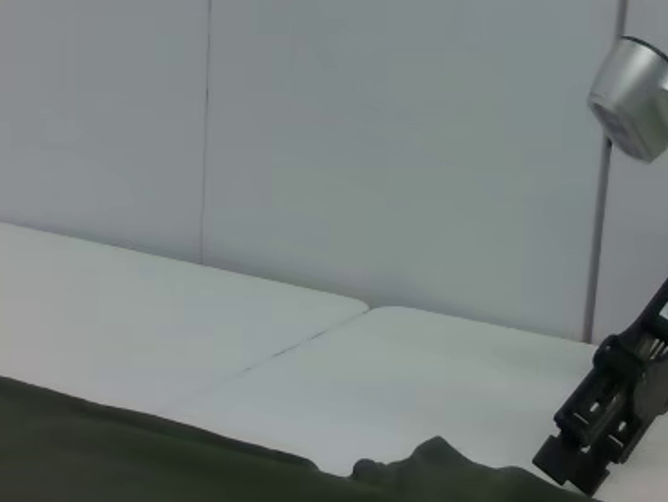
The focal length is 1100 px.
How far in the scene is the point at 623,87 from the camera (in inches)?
24.46

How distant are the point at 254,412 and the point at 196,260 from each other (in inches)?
15.46

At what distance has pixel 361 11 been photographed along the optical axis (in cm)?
94.9

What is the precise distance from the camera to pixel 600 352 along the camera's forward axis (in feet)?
2.04

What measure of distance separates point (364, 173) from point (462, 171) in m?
0.09

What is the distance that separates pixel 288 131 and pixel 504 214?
214mm

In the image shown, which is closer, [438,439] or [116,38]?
[438,439]

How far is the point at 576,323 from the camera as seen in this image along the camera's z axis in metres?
0.92

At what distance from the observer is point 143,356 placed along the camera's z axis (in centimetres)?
80.6

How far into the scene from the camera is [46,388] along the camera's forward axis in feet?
2.34

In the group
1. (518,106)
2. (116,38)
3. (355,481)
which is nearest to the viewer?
(355,481)

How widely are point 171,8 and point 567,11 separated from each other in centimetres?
37.8

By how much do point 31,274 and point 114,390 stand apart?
12.01 inches

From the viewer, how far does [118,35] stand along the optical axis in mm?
1069

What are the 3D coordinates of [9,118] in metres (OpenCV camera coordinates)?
(-0.344, -0.140, 1.150)

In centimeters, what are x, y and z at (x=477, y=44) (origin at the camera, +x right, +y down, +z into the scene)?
(11.7, -17.0, 90.9)

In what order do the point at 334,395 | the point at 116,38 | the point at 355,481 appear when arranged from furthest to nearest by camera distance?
1. the point at 116,38
2. the point at 334,395
3. the point at 355,481

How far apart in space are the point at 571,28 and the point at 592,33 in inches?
0.69

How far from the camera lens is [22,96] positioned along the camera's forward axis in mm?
1137

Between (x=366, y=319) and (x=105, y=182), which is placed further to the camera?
(x=105, y=182)

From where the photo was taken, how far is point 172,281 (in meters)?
1.01

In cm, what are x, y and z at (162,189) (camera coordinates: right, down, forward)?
(-17.1, -6.1, 108.8)

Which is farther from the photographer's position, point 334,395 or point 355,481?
point 334,395
